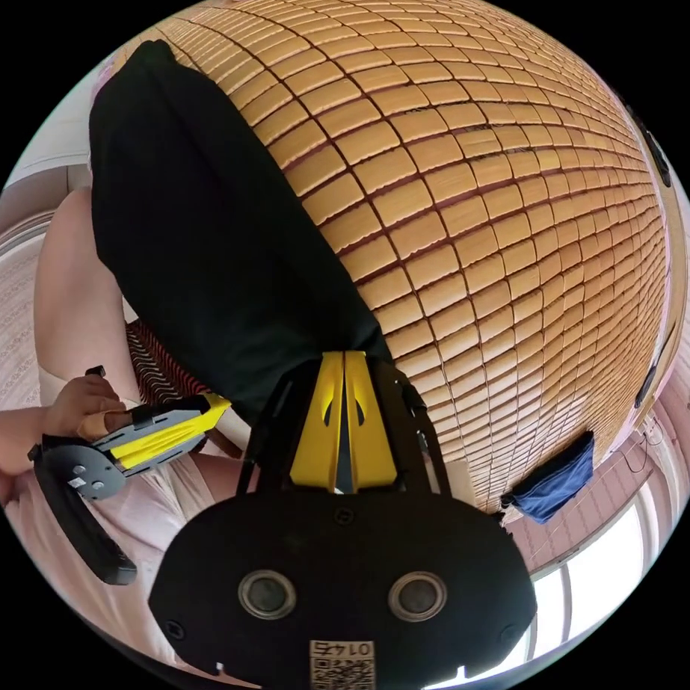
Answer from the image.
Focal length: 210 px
Relative to pixel [182, 257], pixel [526, 377] is further back by five centimetres.
Measured from the camera, the closer of pixel [501, 467] and pixel [470, 422] is pixel [470, 422].
From the lens, pixel [463, 252] is about thirteen centimetres away.
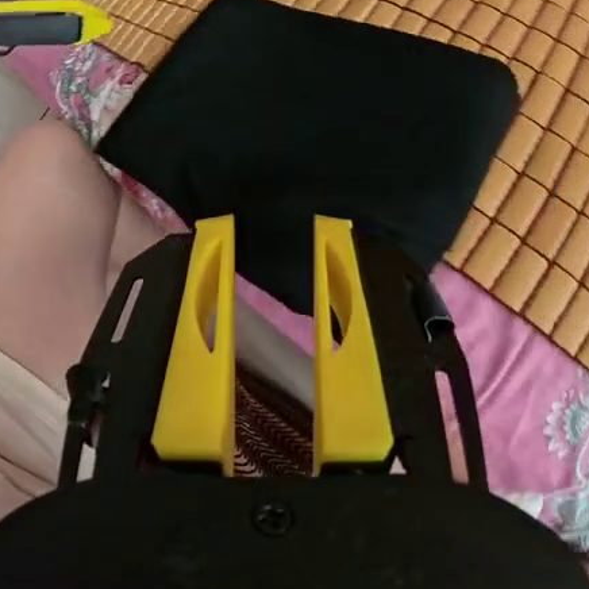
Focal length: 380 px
Relative to pixel [524, 168], pixel [297, 139] is further back by four centimetres.
From the lens, pixel [187, 43] is about twenty-nine centimetres away.
